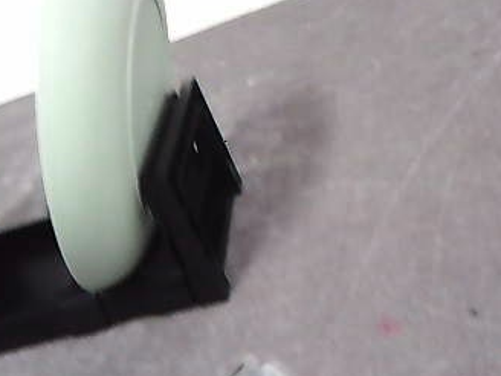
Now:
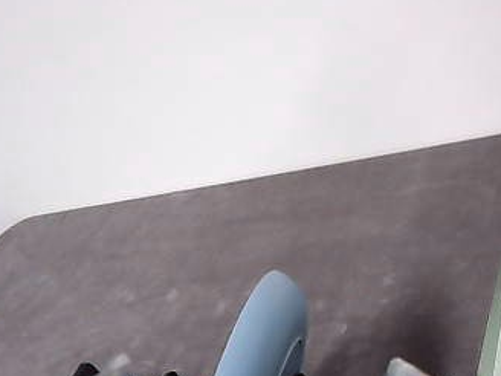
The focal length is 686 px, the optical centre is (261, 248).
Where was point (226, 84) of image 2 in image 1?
out of view
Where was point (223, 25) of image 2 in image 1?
out of view
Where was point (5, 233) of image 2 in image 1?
out of view
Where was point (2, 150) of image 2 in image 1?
out of view
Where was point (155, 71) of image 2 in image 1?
out of view
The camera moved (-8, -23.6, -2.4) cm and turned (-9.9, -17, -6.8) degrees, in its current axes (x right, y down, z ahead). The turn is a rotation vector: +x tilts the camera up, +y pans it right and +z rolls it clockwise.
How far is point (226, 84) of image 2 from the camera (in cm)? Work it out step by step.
Same point in image 1: out of view, so can't triangulate
Estimated depth: about 79.2 cm
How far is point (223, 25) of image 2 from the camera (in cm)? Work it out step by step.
Same point in image 1: out of view, so can't triangulate
Estimated depth: about 74.1 cm
